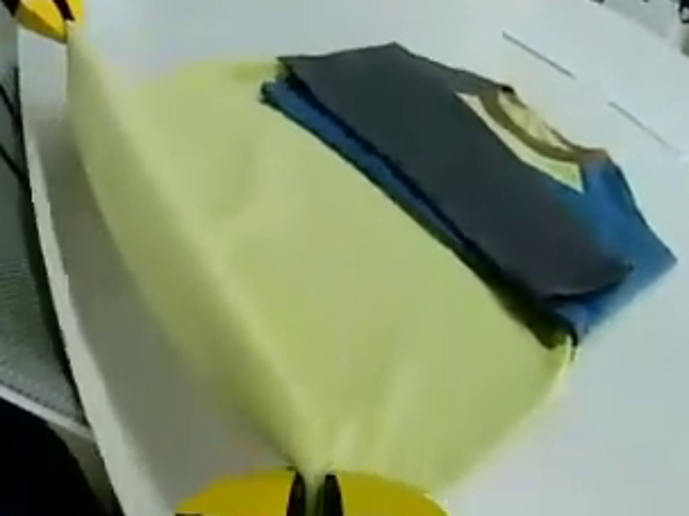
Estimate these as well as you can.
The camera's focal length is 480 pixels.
* **estimated depth of pixel [219, 462]:** 17.6 cm
* **pixel [428, 221] distance from viewpoint:** 27.2 cm
* **pixel [521, 203] z distance from camera:** 28.8 cm
